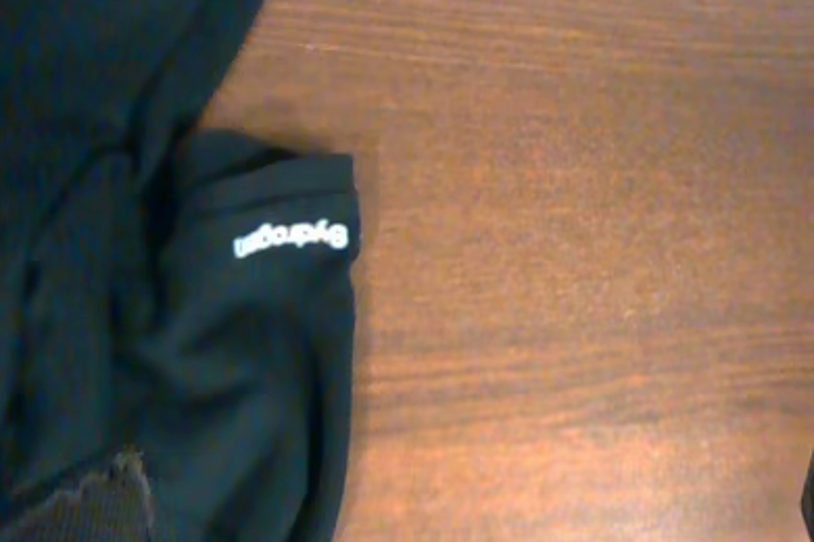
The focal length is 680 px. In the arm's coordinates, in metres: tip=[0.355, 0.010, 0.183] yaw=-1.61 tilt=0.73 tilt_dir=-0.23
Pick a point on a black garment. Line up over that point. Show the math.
Black garment: pixel (51, 326)
Going straight down, the gripper lands at: (398, 436)
Offset right in the image ~ -0.129 m
Offset up in the image ~ 0.038 m
Image right, in the arm's axes = (cos(yaw), sin(yaw)) = (cos(-1.61), sin(-1.61)) = (-0.039, -0.999)
Image up, in the arm's axes = (-sin(yaw), cos(yaw)) = (0.999, -0.039)
Move = offset right * image right + offset up * image up = -0.129 * (-0.039, -0.999) + 0.038 * (0.999, -0.039) = (0.043, 0.127) m
Goal = tip + move = (0.355, 0.010) + (0.043, 0.127) = (0.398, 0.137) m
Distance to move = sqrt(0.043**2 + 0.127**2) = 0.134 m
Lined up before moving (within 0.02 m)? 0.134 >= 0.02, so no
